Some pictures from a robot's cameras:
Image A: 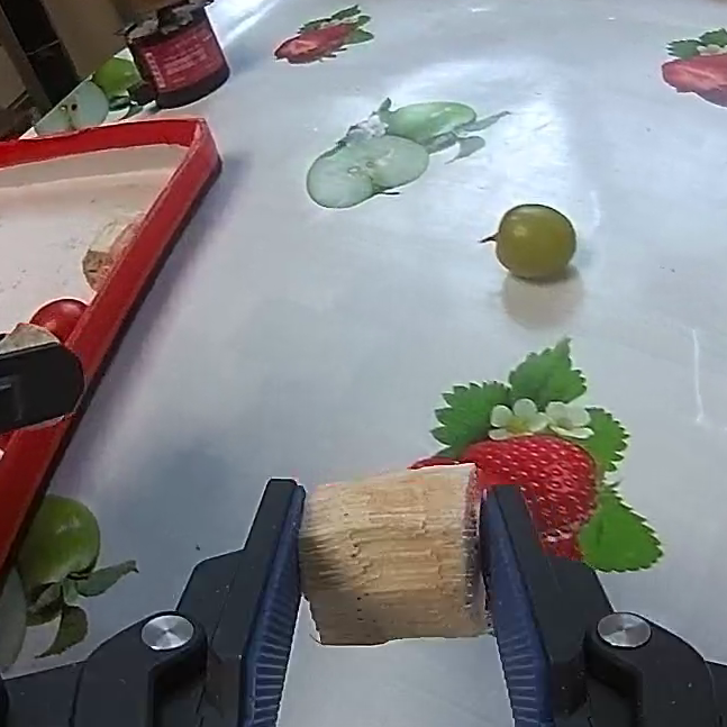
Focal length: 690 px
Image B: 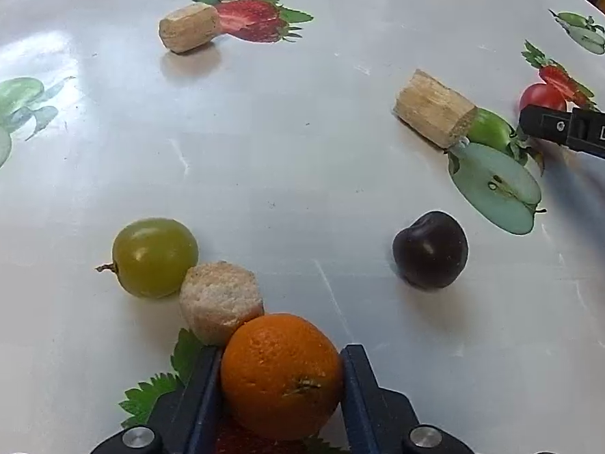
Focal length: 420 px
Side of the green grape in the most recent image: left.
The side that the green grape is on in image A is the right.
